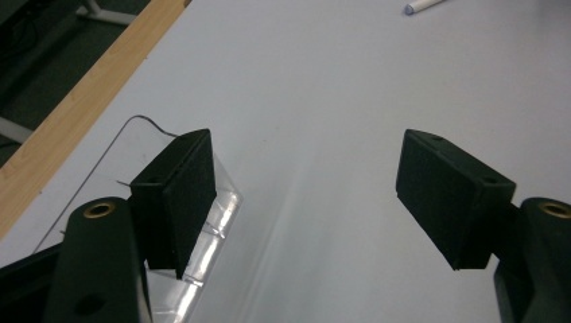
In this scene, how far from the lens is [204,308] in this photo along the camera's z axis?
0.758 ft

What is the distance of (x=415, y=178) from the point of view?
97 millimetres

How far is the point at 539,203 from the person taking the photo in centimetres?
7.1

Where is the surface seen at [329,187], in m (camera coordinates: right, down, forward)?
(0.041, 0.024, 0.265)

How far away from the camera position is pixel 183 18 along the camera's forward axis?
42.1 cm

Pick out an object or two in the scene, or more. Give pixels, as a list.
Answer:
- clear organizer (210, 246)

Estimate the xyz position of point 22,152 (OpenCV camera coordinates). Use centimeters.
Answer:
(-33.1, -1.0, 36.6)

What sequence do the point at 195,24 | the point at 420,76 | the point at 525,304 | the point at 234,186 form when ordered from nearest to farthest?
the point at 525,304, the point at 234,186, the point at 420,76, the point at 195,24

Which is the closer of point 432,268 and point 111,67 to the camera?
point 432,268

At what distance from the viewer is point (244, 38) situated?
1.250ft

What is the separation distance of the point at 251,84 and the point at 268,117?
56mm

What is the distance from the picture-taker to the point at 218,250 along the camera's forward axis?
0.825 ft

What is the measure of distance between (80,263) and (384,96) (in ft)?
0.994

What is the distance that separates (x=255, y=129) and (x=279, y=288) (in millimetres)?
158

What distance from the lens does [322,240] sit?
244 millimetres

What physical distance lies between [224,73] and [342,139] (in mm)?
170

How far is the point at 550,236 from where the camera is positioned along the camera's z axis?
0.061 m

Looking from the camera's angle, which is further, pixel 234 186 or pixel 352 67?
pixel 352 67
